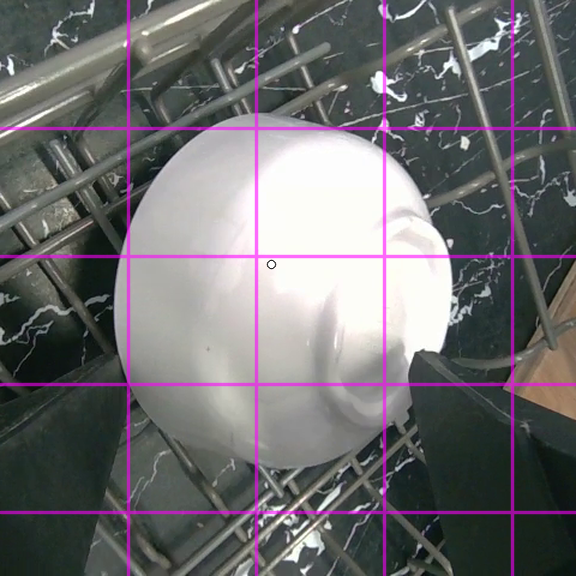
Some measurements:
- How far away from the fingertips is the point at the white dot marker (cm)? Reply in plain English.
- The Euclidean distance from the gripper fingertips to the point at the white dot marker is 3.8 centimeters.
